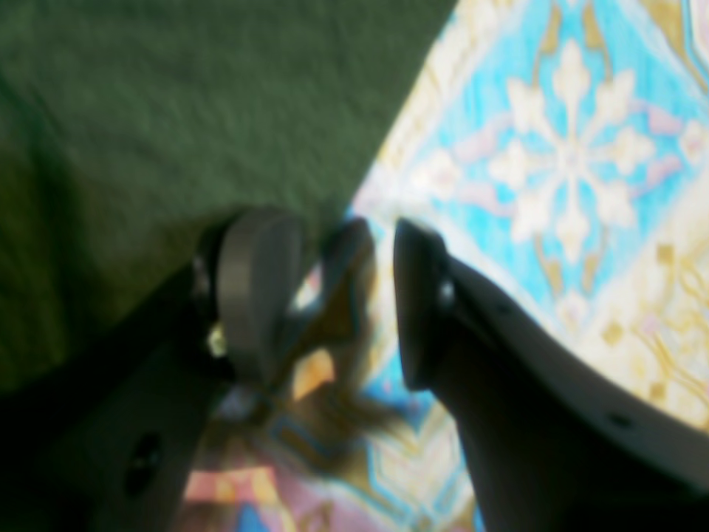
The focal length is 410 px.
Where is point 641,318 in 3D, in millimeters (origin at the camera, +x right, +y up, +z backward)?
(108, -20, -160)

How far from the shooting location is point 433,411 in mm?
145

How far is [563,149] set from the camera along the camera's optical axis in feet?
0.456

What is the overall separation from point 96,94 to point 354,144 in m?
0.071

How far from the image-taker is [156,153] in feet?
0.353

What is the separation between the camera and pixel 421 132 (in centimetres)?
12.6

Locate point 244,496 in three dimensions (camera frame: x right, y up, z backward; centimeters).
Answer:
(-3.7, -7.7, -13.3)

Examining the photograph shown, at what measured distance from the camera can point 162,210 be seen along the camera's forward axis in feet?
0.363

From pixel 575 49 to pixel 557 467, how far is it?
0.130 meters

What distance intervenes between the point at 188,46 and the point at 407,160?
6.9 cm

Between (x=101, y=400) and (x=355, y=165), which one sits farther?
(x=355, y=165)

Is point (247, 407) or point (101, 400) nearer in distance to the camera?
point (101, 400)

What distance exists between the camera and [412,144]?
0.414ft

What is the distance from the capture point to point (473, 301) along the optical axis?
0.261 ft

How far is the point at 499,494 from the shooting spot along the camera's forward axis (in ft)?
0.244

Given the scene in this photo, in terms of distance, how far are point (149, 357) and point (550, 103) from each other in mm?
138

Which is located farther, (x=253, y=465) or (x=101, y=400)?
(x=253, y=465)

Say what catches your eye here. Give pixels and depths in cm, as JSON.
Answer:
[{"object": "T-shirt", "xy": [78, 110], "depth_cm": 10.1}]
